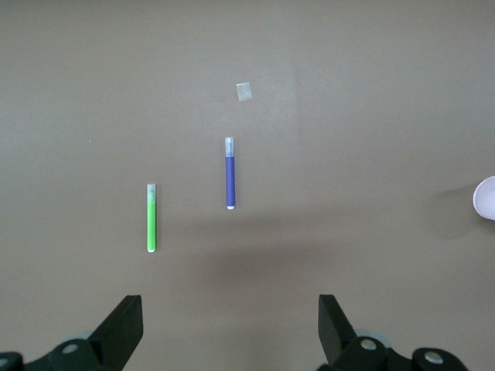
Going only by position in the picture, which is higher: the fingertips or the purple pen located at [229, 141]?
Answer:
the purple pen located at [229, 141]
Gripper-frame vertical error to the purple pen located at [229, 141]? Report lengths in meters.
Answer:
up 0.115 m
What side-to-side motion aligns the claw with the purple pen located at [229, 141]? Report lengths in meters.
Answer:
left 0.028 m
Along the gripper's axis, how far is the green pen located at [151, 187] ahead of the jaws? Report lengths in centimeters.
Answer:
40.4 cm
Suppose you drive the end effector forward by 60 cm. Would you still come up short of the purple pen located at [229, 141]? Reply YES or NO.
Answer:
NO
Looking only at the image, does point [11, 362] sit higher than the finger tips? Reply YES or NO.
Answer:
NO
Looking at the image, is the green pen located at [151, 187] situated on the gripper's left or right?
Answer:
left
